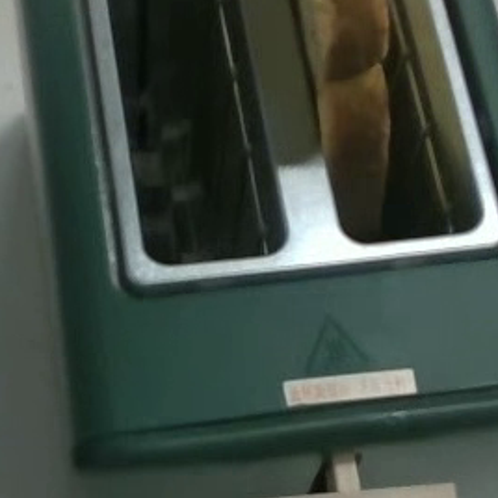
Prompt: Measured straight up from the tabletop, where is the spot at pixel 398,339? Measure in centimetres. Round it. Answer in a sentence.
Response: Its height is 16 centimeters.

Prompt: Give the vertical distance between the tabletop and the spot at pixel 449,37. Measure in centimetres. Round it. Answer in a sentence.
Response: Its height is 17 centimeters.

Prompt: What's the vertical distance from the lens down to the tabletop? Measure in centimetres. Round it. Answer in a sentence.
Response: The camera is at 40 centimeters.

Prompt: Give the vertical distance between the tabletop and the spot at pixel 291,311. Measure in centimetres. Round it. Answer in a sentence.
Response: Its height is 16 centimeters.

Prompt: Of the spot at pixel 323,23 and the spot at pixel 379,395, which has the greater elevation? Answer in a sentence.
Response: It's the spot at pixel 323,23.

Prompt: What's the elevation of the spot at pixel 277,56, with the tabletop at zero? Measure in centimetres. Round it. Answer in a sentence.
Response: Its height is 16 centimeters.

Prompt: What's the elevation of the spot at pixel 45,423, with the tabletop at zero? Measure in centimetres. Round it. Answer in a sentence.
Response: It's 0 centimeters up.

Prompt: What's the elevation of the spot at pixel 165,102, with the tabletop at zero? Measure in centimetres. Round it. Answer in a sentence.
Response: It's 7 centimeters up.

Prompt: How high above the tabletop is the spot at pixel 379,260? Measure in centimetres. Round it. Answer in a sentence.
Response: Its height is 16 centimeters.

